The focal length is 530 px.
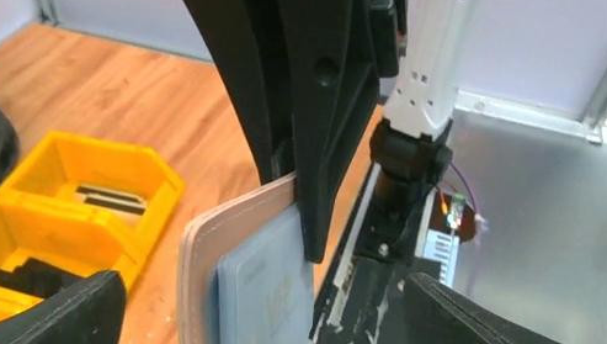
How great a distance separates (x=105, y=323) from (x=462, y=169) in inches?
27.73

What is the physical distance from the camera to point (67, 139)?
64.2 centimetres

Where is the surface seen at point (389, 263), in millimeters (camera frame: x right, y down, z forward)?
(101, 109, 636)

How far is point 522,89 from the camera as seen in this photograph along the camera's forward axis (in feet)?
2.914

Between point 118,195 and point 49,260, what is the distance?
0.403 ft

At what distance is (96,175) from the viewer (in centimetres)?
67.0

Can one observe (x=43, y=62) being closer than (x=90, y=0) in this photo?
Yes

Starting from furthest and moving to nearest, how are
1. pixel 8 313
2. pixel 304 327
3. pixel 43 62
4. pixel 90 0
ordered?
pixel 90 0, pixel 43 62, pixel 8 313, pixel 304 327

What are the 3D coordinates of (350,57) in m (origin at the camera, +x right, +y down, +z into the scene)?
(0.016, -0.041, 0.198)

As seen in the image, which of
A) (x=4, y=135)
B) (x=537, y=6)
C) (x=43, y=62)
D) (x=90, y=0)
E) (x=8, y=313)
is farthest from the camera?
(x=90, y=0)

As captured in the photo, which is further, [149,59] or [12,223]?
[149,59]

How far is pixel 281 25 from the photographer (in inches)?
6.82

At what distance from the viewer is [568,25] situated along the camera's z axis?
80.5 centimetres

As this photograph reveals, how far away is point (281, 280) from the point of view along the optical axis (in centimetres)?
17.4

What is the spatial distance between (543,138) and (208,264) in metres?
0.815

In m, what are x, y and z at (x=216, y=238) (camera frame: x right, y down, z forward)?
(-0.023, 0.017, 0.136)

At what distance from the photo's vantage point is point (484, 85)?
35.65 inches

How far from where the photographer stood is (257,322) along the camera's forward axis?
0.150 m

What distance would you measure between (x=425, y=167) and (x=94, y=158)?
1.312 ft

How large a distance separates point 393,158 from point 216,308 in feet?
1.612

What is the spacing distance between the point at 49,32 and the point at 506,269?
2.876ft

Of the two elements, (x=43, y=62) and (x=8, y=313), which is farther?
(x=43, y=62)

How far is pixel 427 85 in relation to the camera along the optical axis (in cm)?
54.4
